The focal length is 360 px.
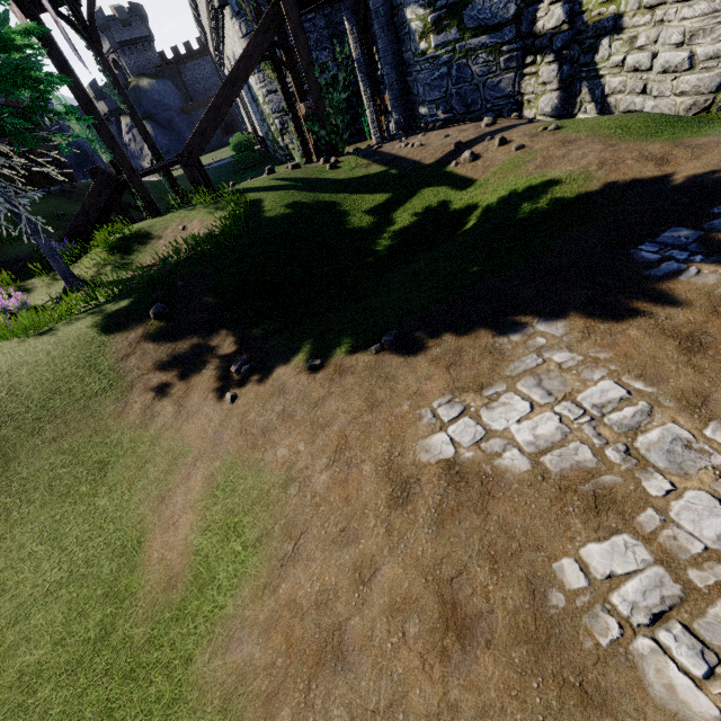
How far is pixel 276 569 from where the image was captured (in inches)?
114

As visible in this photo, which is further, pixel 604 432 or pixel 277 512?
pixel 277 512

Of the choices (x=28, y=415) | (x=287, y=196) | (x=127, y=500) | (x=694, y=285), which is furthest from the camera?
(x=287, y=196)

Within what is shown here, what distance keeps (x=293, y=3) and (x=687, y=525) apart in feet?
45.4

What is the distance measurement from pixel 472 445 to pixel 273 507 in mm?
1886

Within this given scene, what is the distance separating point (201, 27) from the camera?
112ft

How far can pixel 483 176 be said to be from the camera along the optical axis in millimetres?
7254

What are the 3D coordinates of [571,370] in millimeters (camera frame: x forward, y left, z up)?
(3291, -1928, -87)

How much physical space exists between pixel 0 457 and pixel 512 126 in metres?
11.4

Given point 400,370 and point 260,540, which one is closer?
point 260,540

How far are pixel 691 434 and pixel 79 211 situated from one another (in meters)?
15.9

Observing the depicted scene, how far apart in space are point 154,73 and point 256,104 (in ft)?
131

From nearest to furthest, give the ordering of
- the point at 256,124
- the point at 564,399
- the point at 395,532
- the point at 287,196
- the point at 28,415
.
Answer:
the point at 395,532 < the point at 564,399 < the point at 28,415 < the point at 287,196 < the point at 256,124

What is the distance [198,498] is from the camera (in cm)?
377

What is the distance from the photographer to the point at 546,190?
19.4 feet

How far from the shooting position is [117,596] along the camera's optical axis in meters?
3.28

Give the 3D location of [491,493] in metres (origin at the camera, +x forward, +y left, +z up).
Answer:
(2.71, -0.99, -1.00)

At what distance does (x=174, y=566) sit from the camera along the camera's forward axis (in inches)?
130

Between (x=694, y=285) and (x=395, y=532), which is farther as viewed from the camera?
(x=694, y=285)

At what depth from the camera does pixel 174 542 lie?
3.49m

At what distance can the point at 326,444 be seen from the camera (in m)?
3.58

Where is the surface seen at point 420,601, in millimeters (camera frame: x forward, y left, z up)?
(2355, -394, -1572)

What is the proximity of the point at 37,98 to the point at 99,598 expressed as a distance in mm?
9480
